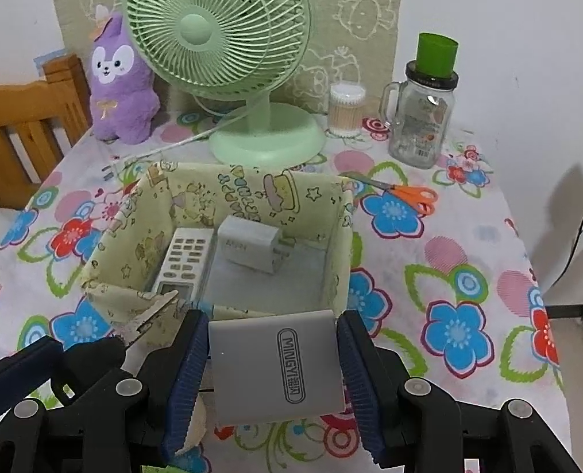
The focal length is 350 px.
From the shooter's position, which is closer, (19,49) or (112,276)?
(112,276)

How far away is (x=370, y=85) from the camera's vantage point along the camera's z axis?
543mm

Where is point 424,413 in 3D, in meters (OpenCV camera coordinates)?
(0.030, 0.040, 0.068)

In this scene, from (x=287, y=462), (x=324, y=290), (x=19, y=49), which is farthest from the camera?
(x=19, y=49)

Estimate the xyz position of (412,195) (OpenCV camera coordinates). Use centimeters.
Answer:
(15.7, -5.2, 44.0)

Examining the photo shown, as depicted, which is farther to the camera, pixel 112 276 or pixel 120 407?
pixel 112 276

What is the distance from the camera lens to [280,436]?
0.252 meters

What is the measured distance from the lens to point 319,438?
0.250m

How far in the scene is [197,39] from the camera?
0.995 ft

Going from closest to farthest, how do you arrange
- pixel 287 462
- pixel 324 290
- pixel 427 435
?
pixel 427 435 < pixel 287 462 < pixel 324 290

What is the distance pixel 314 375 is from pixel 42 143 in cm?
80.6

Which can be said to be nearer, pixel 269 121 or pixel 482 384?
pixel 482 384

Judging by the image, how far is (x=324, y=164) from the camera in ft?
1.584

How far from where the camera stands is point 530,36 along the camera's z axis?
424 millimetres

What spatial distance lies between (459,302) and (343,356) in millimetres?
277

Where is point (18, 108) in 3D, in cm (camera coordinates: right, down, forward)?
(-58.2, -27.5, 55.2)

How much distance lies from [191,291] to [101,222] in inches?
7.62

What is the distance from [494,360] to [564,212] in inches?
25.59

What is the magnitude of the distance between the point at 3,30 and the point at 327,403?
32.83 inches

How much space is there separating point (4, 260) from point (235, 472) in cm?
39.9

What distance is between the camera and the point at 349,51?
0.503 meters

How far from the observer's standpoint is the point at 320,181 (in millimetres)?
315

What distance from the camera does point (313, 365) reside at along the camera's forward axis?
11.6cm
